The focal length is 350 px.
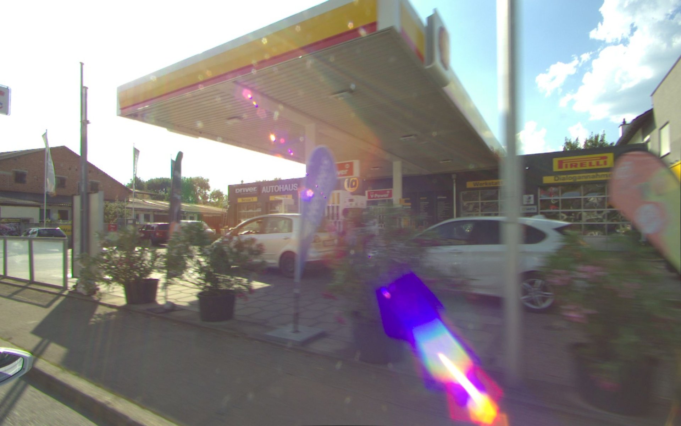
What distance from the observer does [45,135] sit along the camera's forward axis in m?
25.3

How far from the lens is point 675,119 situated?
1279 cm

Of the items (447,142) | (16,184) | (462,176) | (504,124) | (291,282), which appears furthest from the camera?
(16,184)

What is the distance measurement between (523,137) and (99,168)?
173ft

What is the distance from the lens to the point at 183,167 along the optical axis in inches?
236

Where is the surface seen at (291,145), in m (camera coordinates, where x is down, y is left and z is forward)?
(-3.09, 2.12, 15.06)

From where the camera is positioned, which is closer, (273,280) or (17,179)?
(273,280)

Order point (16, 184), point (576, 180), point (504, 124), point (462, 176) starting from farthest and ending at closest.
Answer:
point (16, 184), point (462, 176), point (576, 180), point (504, 124)

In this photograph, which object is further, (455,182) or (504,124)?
(455,182)

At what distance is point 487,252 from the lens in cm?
613

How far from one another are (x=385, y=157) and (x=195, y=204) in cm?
5888

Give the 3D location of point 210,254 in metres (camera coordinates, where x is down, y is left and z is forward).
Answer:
(0.42, 1.65, 4.43)

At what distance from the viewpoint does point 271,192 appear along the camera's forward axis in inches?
1156

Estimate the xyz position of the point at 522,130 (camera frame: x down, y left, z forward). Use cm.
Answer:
(-66, -141, 270)

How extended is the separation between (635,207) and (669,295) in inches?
205

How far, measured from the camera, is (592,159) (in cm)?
1778

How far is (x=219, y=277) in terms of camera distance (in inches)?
187

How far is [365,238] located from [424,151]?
537 inches

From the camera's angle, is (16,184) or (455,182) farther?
(16,184)

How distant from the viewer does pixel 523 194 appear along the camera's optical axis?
2.67 m

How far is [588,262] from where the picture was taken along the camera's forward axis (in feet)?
9.04

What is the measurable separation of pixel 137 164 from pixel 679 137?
35021 millimetres

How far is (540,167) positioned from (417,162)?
22.3 ft
